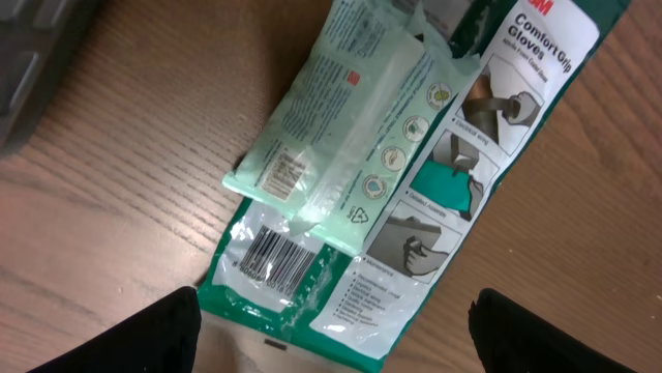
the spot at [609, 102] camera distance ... 217 millimetres
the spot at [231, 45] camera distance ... 177 millimetres
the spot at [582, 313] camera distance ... 259 millimetres
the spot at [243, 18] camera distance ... 175 millimetres
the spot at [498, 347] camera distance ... 80 millimetres
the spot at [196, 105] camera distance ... 182 millimetres
